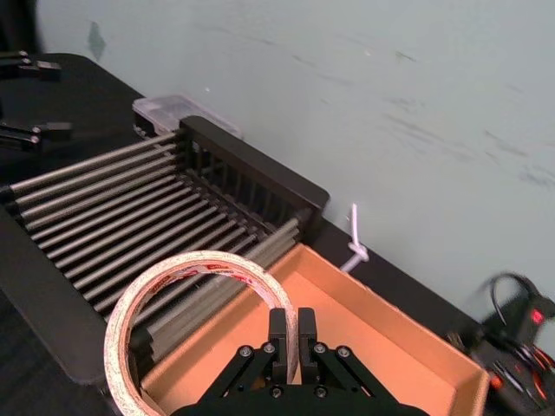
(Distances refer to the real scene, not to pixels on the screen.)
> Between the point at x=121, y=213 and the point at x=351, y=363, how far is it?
approximately 0.325 m
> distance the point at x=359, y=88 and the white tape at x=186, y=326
approximately 0.291 m
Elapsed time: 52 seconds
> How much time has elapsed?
52 seconds have elapsed.
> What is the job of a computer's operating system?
It manages the computer's hardware and lets other programs run on it.
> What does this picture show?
A black gripper holds a roll of tape over an open orange-tan box, beside a black-framed rack of grey rollers on a dark table against a pale wall.
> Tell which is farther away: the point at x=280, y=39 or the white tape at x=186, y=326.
the point at x=280, y=39
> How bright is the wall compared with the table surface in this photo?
The wall looks much lighter than the dark table surface.
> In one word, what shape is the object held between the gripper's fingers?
Ring
